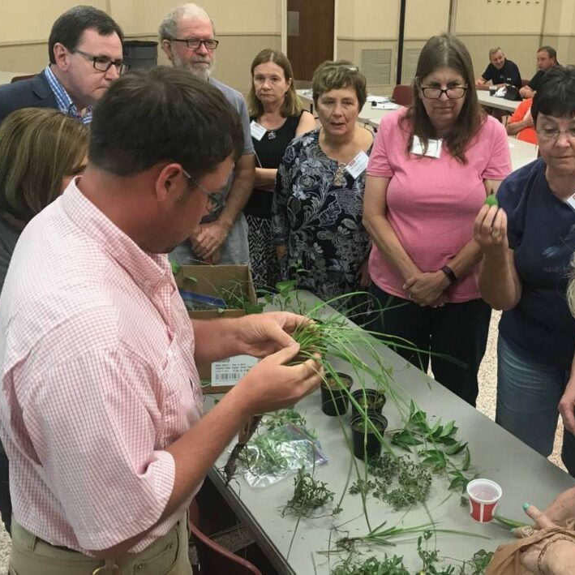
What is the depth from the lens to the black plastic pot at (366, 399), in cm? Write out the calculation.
Opposite edges: (351, 394), (386, 403)
Real span parallel to the image plane ≈ 9.6 cm
Apparent span = sqrt((386 - 351)^2 + (403 - 394)^2) = 36 px
Focal length ≈ 640 px
Depth = focal length * real span / apparent span = 640 * 9.6 / 36 = 170.7 cm
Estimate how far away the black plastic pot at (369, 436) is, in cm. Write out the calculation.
Opposite edges: (369, 412), (369, 459)
Real span parallel to the image plane ≈ 11.8 cm
Apparent span = 459 - 412 = 47 px
Depth = focal length * real span / apparent span = 640 * 11.8 / 47 = 160.7 cm
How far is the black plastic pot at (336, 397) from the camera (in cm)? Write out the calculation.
Opposite edges: (336, 372), (336, 416)
Real span parallel to the image plane ≈ 12.6 cm
Apparent span = 416 - 372 = 44 px
Depth = focal length * real span / apparent span = 640 * 12.6 / 44 = 183.3 cm
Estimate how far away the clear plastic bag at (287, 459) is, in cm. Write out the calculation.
Opposite edges: (237, 470), (316, 440)
Real span parallel to the image plane ≈ 21.7 cm
Apparent span = sqrt((316 - 237)^2 + (470 - 440)^2) = 85 px
Depth = focal length * real span / apparent span = 640 * 21.7 / 85 = 163.4 cm
